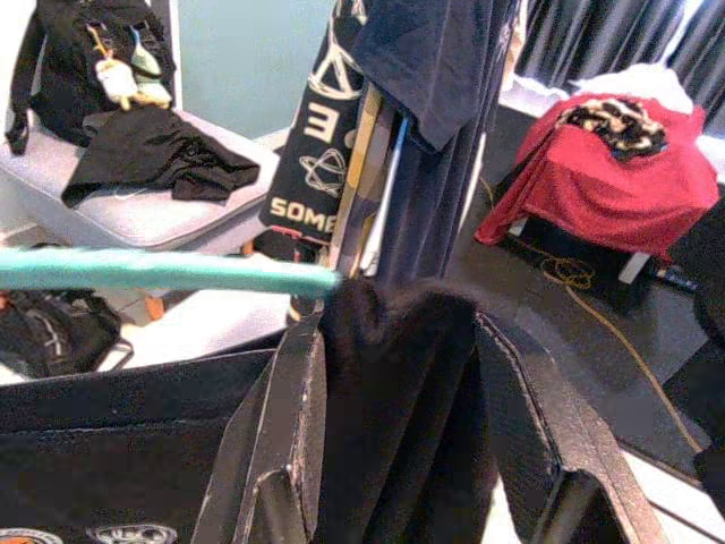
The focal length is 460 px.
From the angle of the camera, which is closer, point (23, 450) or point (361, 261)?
point (23, 450)

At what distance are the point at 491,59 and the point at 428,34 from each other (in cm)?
11.4

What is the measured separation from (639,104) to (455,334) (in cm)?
170.8

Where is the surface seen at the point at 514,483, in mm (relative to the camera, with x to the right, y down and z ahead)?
(25, 36, 75)

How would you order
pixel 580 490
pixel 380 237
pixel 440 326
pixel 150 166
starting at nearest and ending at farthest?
pixel 580 490, pixel 440 326, pixel 380 237, pixel 150 166

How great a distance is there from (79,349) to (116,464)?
104.3cm

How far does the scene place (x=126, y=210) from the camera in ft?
3.081

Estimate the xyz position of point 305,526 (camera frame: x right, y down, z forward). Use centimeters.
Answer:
(-0.8, 3.7, 6.5)

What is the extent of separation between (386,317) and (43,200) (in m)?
1.141

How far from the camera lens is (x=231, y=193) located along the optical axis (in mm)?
1050

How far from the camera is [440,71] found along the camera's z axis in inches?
14.54

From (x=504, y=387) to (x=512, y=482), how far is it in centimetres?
1.6

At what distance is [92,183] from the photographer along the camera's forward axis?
0.917 metres

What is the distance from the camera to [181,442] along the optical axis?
10.8 cm

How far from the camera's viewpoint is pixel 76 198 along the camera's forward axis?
3.057ft

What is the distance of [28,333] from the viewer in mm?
976

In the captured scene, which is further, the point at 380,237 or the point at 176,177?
the point at 176,177

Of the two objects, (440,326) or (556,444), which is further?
(440,326)

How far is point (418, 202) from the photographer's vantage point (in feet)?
1.547

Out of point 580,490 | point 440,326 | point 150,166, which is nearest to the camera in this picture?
point 580,490

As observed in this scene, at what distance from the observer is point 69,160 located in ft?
3.329

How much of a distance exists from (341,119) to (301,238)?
0.446ft

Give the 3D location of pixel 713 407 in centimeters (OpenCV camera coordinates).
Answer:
(45.3, 18.2, 58.9)
